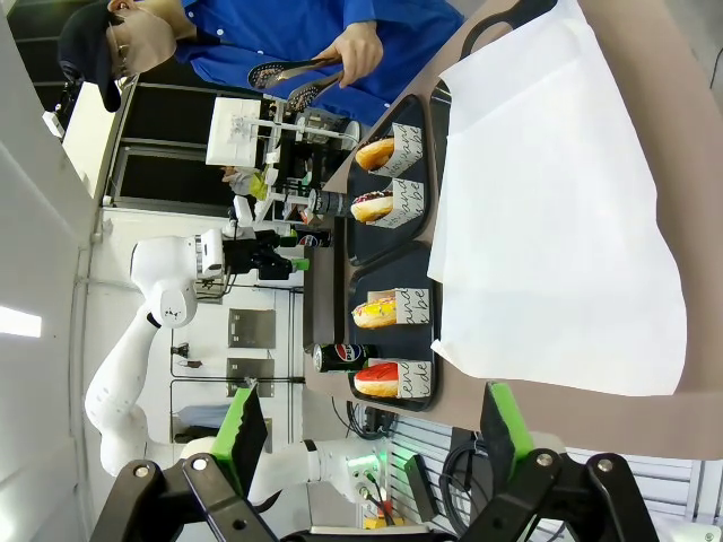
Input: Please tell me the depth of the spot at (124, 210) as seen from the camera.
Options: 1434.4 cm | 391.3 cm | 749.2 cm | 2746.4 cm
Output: 391.3 cm
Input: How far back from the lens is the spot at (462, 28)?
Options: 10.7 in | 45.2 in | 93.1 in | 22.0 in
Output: 22.0 in
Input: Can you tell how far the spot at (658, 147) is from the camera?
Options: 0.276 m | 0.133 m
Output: 0.276 m
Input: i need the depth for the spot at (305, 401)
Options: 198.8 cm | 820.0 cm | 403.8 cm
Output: 403.8 cm
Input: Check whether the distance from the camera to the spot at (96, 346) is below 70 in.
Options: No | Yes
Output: No
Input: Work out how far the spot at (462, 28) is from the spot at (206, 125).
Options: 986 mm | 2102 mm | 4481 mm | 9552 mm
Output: 4481 mm
